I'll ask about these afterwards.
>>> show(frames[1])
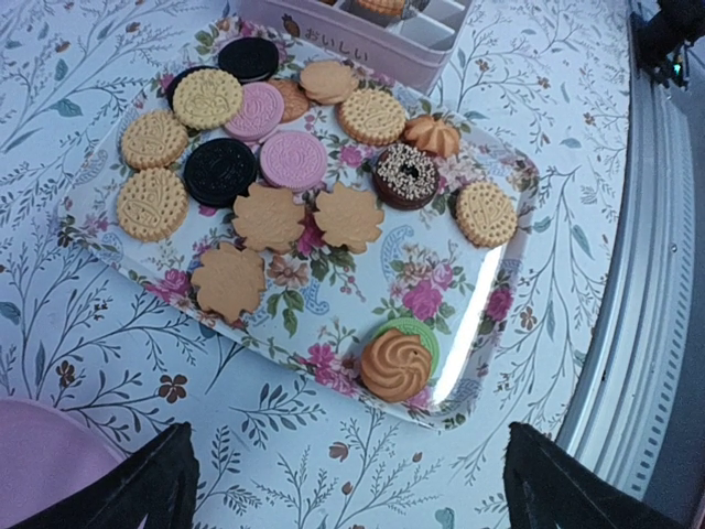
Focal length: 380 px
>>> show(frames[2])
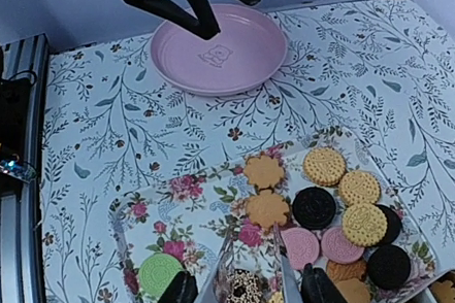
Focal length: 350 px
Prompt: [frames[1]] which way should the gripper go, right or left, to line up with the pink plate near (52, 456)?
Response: left

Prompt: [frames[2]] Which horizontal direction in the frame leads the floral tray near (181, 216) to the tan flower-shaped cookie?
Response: right

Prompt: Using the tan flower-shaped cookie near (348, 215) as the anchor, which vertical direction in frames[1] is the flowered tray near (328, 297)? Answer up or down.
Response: down

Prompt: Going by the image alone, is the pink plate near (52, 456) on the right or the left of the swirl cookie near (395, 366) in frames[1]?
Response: left

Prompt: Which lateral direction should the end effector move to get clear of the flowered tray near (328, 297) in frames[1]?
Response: right

